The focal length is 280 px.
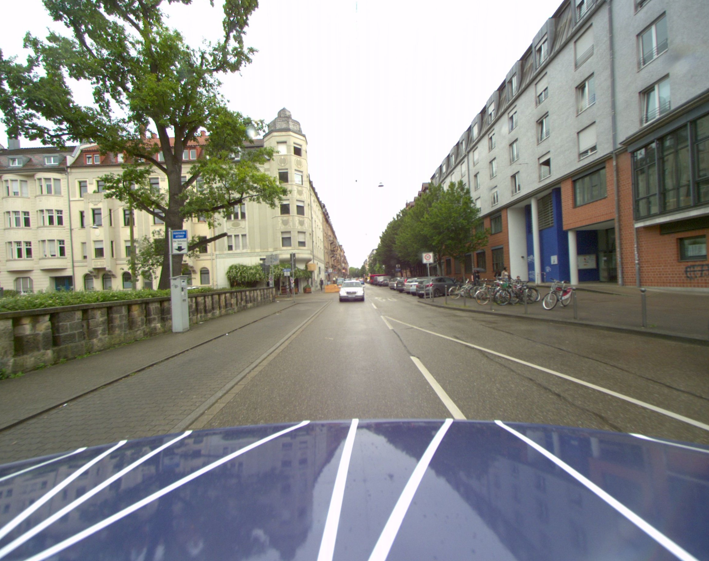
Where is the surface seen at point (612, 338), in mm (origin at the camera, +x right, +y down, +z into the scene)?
(6534, 1463, 7033)

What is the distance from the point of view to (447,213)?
997 inches

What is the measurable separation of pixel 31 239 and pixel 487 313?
158 feet

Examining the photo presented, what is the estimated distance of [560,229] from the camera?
19.5 m

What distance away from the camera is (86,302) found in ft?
22.0

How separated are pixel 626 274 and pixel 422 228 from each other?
1986cm

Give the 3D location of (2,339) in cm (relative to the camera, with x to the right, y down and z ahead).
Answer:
(-591, 99, 469)

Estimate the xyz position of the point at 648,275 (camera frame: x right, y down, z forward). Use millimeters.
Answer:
(14113, -224, 13309)

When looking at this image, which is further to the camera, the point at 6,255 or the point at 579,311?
the point at 6,255

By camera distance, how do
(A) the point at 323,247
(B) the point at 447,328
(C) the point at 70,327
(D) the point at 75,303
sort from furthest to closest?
1. (A) the point at 323,247
2. (B) the point at 447,328
3. (D) the point at 75,303
4. (C) the point at 70,327

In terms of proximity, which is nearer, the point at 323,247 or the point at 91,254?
the point at 91,254

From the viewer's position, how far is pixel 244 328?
9.78 metres

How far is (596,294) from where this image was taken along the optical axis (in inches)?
544

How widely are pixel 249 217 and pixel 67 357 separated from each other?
94.4 feet

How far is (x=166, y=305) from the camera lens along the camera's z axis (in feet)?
28.7

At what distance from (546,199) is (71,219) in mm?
49121

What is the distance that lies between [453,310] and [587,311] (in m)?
4.91

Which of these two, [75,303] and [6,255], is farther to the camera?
[6,255]

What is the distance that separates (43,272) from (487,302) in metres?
46.7

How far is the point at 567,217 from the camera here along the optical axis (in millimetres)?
18164

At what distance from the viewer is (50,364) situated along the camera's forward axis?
5.38m

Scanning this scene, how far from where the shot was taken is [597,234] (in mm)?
19064

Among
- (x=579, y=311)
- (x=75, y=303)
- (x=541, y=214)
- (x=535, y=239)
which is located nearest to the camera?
(x=75, y=303)
